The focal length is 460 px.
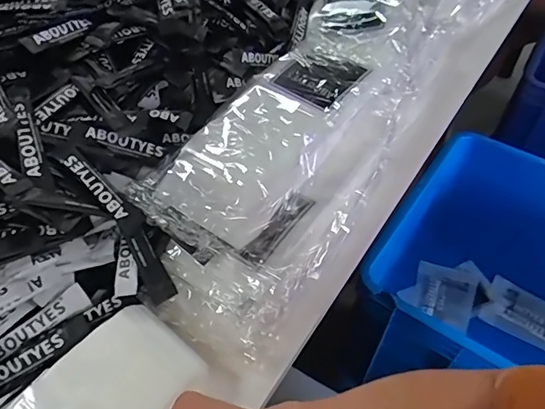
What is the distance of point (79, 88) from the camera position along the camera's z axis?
0.497 m

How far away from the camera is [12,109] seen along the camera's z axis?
0.455m

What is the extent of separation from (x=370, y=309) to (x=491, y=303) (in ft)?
1.524

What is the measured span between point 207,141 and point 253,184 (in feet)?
0.261

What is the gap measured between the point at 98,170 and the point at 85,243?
76 mm

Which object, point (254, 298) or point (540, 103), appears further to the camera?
point (540, 103)

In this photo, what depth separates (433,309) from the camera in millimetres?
966

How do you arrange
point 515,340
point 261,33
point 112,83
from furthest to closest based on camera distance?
point 515,340 → point 261,33 → point 112,83

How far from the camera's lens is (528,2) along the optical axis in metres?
1.108

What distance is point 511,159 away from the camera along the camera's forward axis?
2.813ft

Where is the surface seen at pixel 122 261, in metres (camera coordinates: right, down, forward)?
(-0.153, 0.058, 0.467)

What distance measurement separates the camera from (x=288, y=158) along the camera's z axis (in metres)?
0.484

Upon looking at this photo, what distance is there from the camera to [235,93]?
591mm

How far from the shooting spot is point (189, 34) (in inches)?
22.43

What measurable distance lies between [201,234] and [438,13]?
632 millimetres

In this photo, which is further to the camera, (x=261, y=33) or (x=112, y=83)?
(x=261, y=33)

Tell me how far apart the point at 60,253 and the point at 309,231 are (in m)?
0.258

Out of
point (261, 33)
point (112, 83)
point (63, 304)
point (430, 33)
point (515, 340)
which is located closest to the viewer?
point (63, 304)

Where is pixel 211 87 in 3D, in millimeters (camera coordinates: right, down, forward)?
(-80, -152, 593)

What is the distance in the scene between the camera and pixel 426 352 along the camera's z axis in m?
0.681

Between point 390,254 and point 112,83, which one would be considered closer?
point 112,83

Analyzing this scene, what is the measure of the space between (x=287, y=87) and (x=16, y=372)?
1.341 feet

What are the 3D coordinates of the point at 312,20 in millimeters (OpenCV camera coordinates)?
(57, -266, 668)
